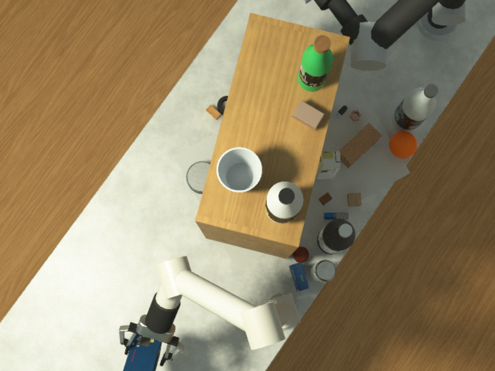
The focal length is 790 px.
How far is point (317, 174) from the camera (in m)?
2.083
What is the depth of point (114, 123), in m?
2.788
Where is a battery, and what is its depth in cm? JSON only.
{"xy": [335, 216], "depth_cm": 209.0}
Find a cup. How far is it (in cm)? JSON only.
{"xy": [239, 169], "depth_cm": 164.2}
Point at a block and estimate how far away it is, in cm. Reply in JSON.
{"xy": [308, 115], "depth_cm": 163.8}
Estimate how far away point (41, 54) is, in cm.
282.3
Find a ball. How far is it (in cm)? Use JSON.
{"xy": [301, 254], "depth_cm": 205.1}
